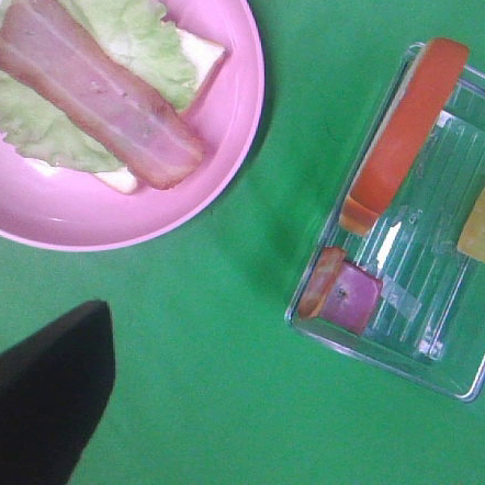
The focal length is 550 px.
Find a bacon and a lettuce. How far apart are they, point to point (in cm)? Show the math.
Bacon: at (44, 48), depth ≈ 31.9 cm
Lettuce: at (119, 12), depth ≈ 32.8 cm
Offset in the image plane ≈ 4.6 cm
Depth offset = 32.8 - 31.9 = 0.9 cm
Total distance = √(offset in the image plane² + depth offset²) = √(4.6² + 0.9²) = 4.7 cm
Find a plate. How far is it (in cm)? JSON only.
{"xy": [63, 210], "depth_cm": 33.4}
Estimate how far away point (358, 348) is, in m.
0.353
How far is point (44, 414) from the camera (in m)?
0.090
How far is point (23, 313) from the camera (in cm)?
34.1
